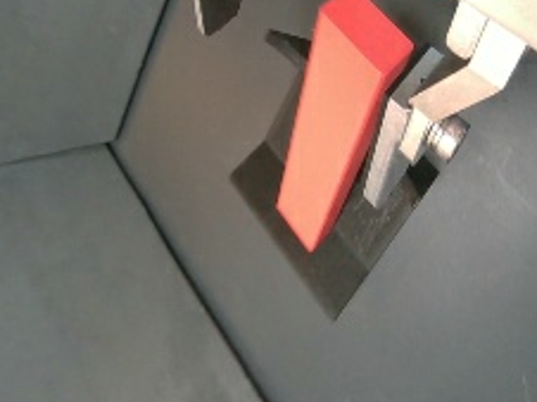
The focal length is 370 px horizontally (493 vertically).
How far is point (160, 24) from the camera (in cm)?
38.6
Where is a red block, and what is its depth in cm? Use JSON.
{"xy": [357, 55], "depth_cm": 16.9}
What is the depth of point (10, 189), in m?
0.421
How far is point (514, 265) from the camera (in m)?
0.242
